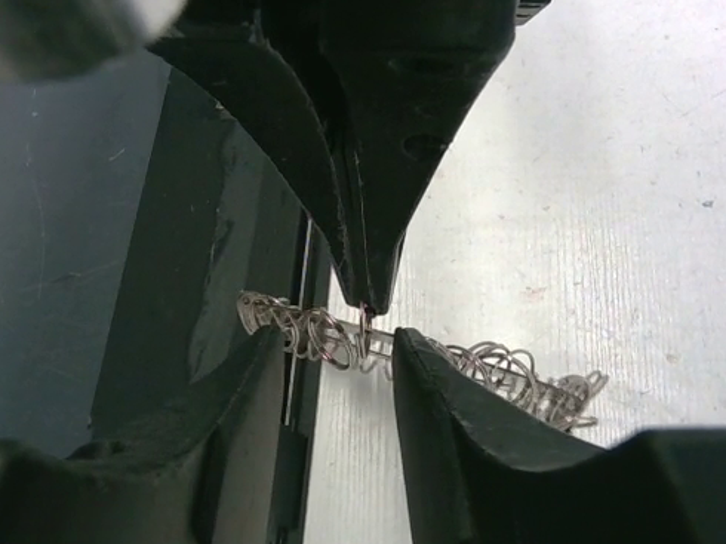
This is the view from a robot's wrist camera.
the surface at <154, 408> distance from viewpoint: 0.371 m.
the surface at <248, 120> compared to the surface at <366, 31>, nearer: The surface at <366, 31>.
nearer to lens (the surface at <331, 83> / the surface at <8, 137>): The surface at <331, 83>.
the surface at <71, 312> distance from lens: 0.417 m.
